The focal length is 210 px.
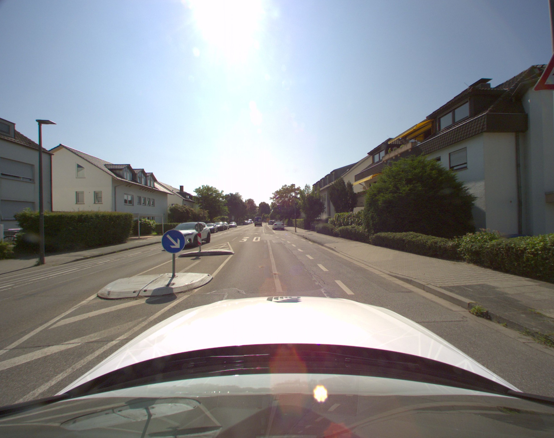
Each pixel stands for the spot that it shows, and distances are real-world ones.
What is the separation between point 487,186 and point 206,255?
1435 centimetres

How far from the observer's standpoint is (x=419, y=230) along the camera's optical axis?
963 cm

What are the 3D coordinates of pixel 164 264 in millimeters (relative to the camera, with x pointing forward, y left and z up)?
(8073, 4520, -1805)

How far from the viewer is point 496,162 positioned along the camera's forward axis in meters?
10.7

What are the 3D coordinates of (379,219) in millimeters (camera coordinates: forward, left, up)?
(10904, -5191, -114)

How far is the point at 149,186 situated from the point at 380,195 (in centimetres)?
3431

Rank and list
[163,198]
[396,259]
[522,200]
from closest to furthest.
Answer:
1. [396,259]
2. [522,200]
3. [163,198]

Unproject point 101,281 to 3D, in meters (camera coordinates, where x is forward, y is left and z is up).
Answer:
(6.07, 5.26, -1.84)

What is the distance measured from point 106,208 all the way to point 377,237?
29.1m

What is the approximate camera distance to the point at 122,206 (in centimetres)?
2647

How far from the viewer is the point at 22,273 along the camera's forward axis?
26.0ft

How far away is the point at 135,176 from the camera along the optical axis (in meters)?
29.4

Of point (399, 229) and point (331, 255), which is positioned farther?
point (399, 229)

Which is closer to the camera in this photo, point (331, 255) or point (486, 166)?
point (331, 255)

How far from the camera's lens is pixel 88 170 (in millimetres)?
24381

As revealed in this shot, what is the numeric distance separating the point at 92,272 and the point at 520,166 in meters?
20.2

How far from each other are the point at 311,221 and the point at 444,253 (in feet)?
76.1

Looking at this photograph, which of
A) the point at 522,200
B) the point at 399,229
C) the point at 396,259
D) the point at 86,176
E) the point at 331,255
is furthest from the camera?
the point at 86,176

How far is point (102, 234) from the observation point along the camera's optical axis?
48.0 ft

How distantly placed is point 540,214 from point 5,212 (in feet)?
105

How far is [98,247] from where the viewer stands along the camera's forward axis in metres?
14.8

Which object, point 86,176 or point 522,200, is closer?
point 522,200

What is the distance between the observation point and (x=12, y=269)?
842cm
